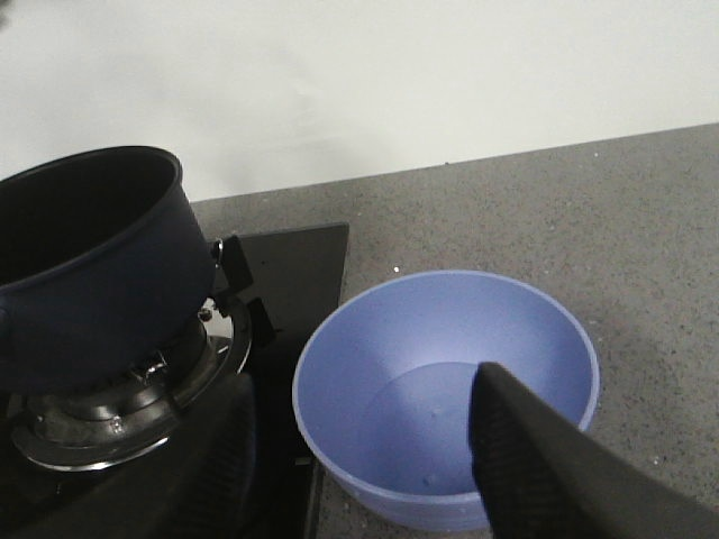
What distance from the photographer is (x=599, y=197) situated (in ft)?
1.647

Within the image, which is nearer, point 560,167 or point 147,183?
point 147,183

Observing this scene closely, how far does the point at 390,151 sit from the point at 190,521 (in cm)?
56.2

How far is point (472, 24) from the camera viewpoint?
21.11 inches

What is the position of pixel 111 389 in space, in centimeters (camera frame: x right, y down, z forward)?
(-16.3, 8.5, 35.7)

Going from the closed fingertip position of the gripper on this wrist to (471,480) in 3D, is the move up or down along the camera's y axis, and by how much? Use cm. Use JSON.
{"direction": "down", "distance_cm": 8.7}

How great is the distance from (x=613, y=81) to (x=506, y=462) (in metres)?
0.568

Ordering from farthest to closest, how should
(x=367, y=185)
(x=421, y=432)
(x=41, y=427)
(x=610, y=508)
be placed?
1. (x=367, y=185)
2. (x=41, y=427)
3. (x=421, y=432)
4. (x=610, y=508)

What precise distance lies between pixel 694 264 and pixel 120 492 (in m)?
0.434

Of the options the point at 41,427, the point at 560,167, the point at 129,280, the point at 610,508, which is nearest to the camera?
the point at 610,508

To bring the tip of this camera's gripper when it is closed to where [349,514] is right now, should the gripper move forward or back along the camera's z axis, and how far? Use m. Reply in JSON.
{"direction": "forward", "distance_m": 0.183}

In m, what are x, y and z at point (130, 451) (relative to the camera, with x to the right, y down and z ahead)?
(-0.147, 0.122, 0.349)

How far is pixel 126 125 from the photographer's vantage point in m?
0.598

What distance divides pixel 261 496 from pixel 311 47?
417mm

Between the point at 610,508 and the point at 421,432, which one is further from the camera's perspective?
the point at 421,432

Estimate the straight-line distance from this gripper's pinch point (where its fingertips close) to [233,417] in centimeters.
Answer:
3.2

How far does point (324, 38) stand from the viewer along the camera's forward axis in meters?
0.545

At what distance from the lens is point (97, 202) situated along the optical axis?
39.9 centimetres

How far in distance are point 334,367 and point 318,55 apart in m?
0.355

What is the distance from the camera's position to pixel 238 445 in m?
0.101

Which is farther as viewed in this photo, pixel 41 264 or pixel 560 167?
pixel 560 167

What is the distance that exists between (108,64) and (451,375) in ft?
1.527

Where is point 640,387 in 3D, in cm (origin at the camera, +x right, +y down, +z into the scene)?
(16.4, 7.7, 32.9)

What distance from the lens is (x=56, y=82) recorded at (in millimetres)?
572

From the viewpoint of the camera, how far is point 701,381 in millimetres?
326

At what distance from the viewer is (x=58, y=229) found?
1.278 ft

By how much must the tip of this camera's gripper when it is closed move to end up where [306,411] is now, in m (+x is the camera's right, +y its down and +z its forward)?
(-0.030, 0.047, 0.166)
